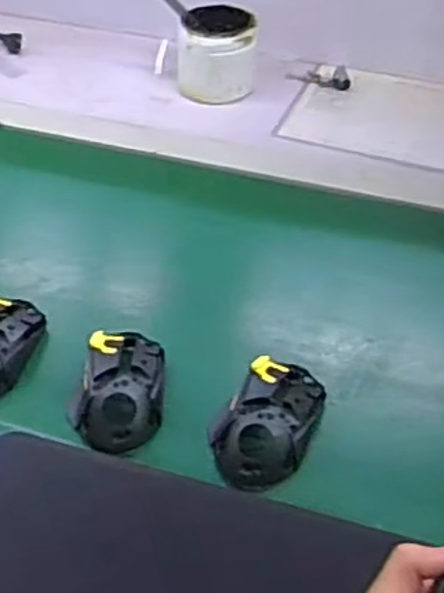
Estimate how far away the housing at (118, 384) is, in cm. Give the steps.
Opposite edges: (118, 332), (118, 454)
Real span ≈ 9.8 cm
Apparent span = 454 - 332 = 122 px
Focal length ≈ 810 px
Distance = focal length × real span / apparent span = 810 × 9.8 / 122 = 65.1 cm
